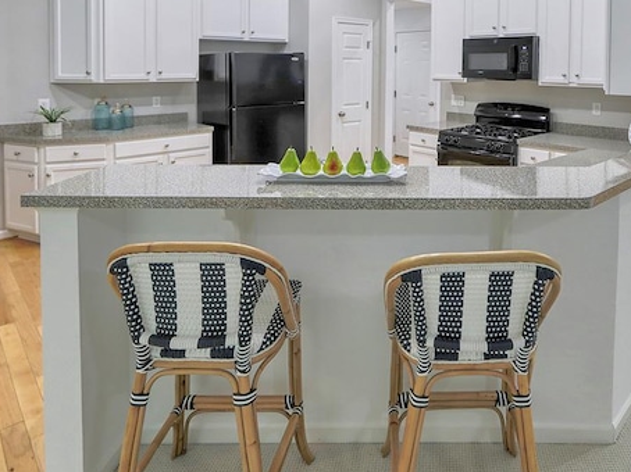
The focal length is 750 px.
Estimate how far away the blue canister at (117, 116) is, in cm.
643.4
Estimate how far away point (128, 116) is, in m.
6.543
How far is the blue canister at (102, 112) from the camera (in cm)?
635.9
